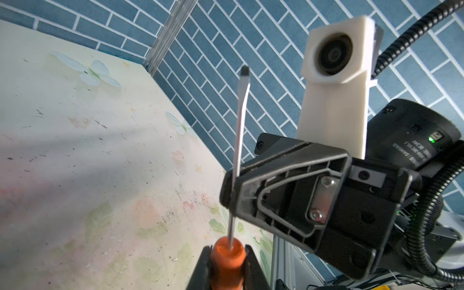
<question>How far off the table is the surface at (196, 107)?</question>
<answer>1.3 inches</answer>
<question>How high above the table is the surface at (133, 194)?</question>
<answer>0.0 inches</answer>
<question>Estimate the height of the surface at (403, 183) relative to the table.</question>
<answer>10.8 inches</answer>
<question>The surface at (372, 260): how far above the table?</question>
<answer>9.4 inches</answer>
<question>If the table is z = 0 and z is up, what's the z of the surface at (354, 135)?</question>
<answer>10.7 inches</answer>
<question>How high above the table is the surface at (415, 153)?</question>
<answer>12.0 inches</answer>
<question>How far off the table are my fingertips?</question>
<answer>7.1 inches</answer>
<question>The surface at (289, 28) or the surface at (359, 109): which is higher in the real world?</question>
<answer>the surface at (289, 28)</answer>
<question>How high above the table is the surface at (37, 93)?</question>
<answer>0.0 inches</answer>
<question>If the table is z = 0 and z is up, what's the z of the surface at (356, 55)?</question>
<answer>11.6 inches</answer>
